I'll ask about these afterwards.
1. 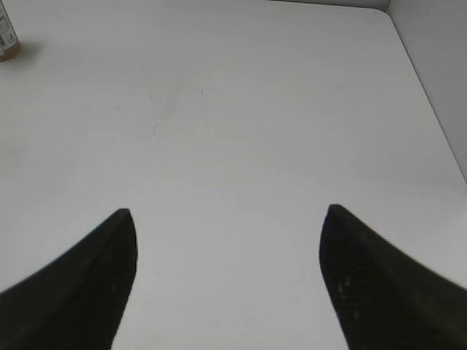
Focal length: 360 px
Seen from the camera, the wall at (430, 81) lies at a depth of 48.4 cm.
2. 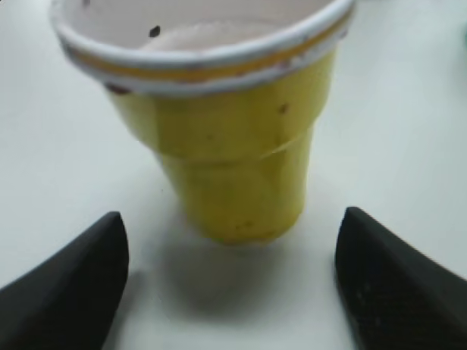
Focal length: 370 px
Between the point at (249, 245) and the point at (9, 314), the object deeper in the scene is the point at (249, 245).
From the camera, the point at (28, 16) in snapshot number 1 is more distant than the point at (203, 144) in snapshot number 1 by 12.6 cm.
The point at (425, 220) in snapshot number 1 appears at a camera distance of 36.8 cm.
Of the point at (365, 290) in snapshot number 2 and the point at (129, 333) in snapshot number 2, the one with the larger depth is the point at (129, 333) in snapshot number 2.
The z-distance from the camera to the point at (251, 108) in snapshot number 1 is 45.0 cm.
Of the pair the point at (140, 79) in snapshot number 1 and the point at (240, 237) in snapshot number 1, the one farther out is the point at (140, 79) in snapshot number 1.
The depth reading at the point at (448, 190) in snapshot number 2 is 13.8 cm.
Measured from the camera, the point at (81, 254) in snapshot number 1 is 8.8 cm away.
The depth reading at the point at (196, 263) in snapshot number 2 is 13.4 cm.
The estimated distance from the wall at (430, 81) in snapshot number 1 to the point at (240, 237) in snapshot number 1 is 34.5 cm.
